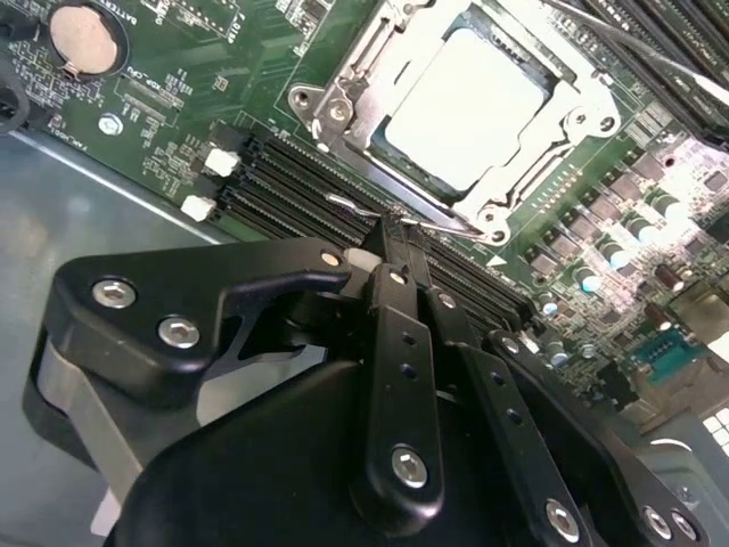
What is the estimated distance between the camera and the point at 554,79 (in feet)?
0.488

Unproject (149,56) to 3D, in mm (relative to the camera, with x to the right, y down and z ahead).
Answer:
(-71, -71, 149)

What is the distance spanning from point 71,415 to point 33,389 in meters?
0.011

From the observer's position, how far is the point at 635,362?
22.4 cm

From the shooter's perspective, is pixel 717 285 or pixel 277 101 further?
pixel 717 285

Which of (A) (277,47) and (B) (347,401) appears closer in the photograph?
(B) (347,401)

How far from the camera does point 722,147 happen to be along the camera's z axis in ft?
0.503

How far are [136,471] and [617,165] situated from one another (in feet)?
0.593

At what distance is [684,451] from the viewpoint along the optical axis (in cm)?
19.0

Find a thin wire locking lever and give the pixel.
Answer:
(354, 207)

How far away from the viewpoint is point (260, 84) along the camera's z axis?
15.4 cm

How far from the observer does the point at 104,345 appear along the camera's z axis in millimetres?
65

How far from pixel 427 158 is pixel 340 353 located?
8.4 cm

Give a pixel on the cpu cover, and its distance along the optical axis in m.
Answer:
[518,184], 0.168 m

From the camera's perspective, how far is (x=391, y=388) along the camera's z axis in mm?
76

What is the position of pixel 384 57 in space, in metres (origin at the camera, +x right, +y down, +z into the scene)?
(0.007, -0.068, 0.143)

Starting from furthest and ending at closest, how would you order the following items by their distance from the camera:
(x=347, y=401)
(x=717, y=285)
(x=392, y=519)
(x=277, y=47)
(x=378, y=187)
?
(x=717, y=285) → (x=378, y=187) → (x=277, y=47) → (x=347, y=401) → (x=392, y=519)

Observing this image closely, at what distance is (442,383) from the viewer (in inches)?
3.98

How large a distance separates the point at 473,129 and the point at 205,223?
0.108m
